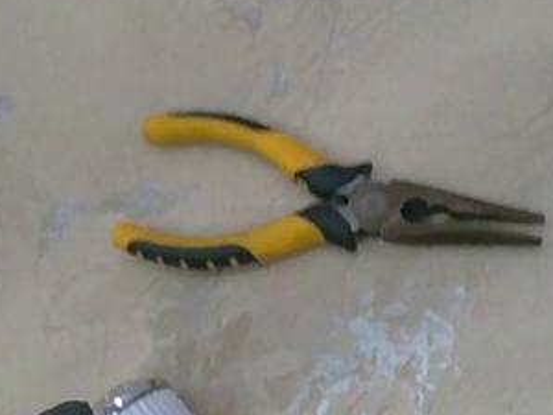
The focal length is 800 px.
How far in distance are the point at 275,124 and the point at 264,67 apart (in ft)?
0.091

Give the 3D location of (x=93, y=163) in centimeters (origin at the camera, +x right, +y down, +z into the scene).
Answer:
(-7.7, -1.8, 34.9)

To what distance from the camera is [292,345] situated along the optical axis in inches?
11.46

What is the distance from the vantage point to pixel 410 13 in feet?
1.074

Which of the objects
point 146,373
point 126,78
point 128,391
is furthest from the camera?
point 126,78

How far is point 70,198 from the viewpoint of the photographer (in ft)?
1.136

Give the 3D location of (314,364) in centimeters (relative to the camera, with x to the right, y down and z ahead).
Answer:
(1.4, 5.7, 28.5)

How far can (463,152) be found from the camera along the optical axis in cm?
29.8

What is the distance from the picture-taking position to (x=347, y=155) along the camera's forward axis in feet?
1.025

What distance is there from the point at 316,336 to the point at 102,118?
0.459ft

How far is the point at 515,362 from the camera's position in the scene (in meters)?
0.263

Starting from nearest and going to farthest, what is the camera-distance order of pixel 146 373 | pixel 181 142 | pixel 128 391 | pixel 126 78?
pixel 128 391, pixel 146 373, pixel 181 142, pixel 126 78

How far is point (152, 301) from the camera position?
316mm

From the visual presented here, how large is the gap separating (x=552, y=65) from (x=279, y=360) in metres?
0.150

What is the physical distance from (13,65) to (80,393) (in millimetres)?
161

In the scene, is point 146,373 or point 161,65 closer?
point 146,373

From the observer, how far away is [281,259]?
30.5 centimetres

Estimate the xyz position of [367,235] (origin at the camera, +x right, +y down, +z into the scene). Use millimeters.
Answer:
(34, 10, 291)

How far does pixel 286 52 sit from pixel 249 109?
0.095ft

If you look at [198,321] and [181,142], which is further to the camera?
[181,142]

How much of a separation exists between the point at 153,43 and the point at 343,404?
18.2 centimetres

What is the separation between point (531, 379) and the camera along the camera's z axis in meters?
0.259

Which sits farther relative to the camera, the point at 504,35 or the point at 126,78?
the point at 126,78
